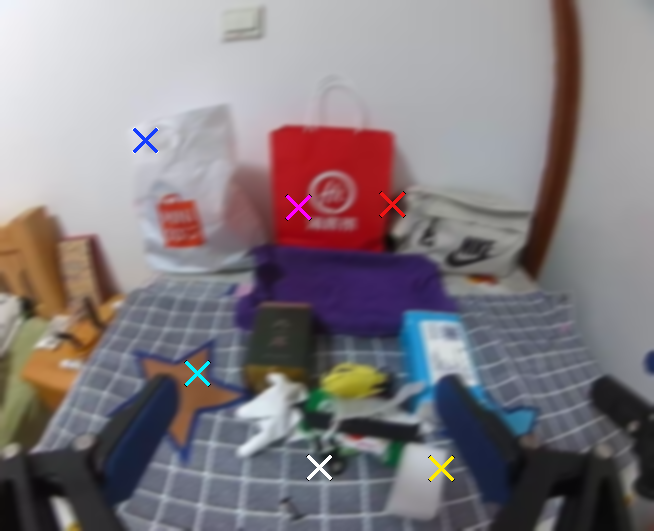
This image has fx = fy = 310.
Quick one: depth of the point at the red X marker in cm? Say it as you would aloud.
sixty-eight centimetres
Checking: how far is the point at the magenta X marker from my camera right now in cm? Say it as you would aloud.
fifty-nine centimetres
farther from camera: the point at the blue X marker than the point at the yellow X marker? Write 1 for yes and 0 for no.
1
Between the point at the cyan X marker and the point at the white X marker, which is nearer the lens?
the point at the white X marker
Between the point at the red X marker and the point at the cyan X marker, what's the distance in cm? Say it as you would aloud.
fifty-three centimetres
